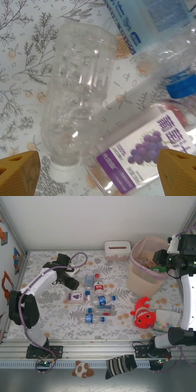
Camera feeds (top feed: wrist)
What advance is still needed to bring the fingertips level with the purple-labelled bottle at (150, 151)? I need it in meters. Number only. 0.059
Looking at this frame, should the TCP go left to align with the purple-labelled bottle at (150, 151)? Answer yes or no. No.
